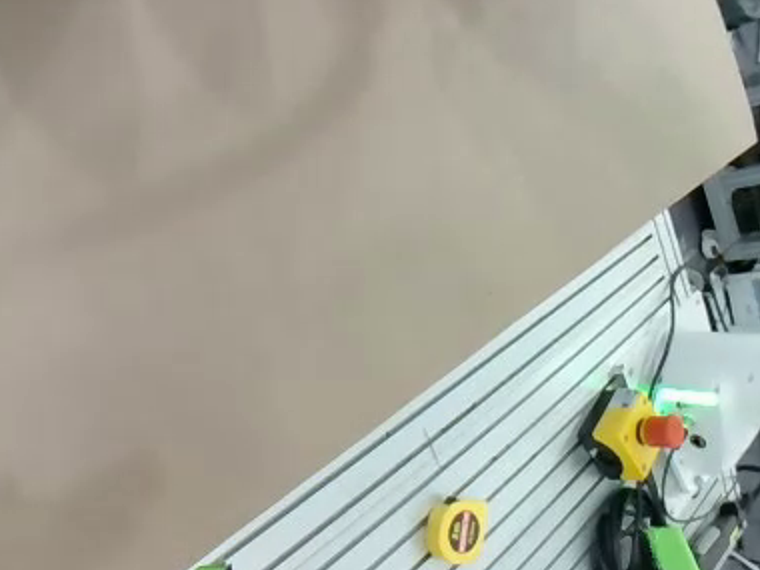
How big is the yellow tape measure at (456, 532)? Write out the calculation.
True span ~ 6.1 cm
Edges: (456, 499), (456, 565)
Apparent span = 565 - 499 = 66 px
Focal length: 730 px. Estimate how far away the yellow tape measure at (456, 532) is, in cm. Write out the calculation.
Depth = focal length * true span / apparent span = 730 * 6.1 / 66 = 67.5 cm
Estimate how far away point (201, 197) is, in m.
0.360
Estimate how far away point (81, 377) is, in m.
0.316
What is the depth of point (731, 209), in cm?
249.0
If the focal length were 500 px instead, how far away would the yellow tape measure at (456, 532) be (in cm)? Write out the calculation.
Depth = focal length * true span / apparent span = 500 * 6.1 / 66 = 46.2 cm
